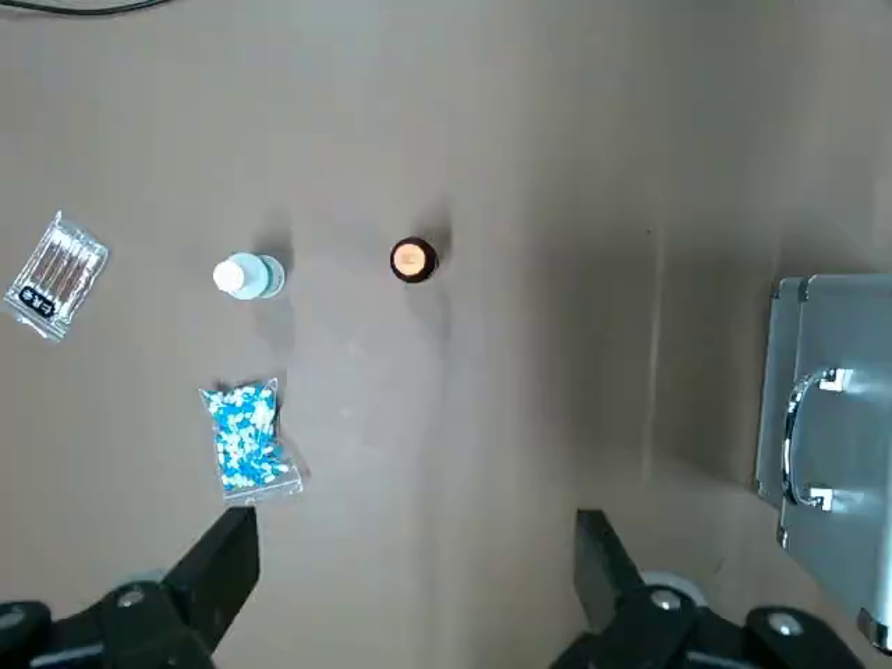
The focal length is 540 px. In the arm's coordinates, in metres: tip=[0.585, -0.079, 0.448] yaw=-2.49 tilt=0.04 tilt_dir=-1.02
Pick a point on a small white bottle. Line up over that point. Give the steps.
Small white bottle: pixel (245, 275)
Where the gripper would land: (446, 351)
Error right in the image ≈ -0.188 m
Error up in the image ≈ 0.083 m
Image right, in the arm's axes = (cos(yaw), sin(yaw)) = (cos(-2.49), sin(-2.49)) = (-0.795, -0.606)
Image up, in the arm's axes = (-sin(yaw), cos(yaw)) = (0.606, -0.795)
Move = error right × image right + error up × image up = -0.188 × (-0.795, -0.606) + 0.083 × (0.606, -0.795) = (0.200, 0.048) m
New position = tip + move = (0.585, -0.079) + (0.200, 0.048) = (0.785, -0.031) m
Distance to move = √(0.200² + 0.048²) = 0.206 m
Lined up to begin with (within 0.02 m)? 0.206 ≥ 0.02, so no
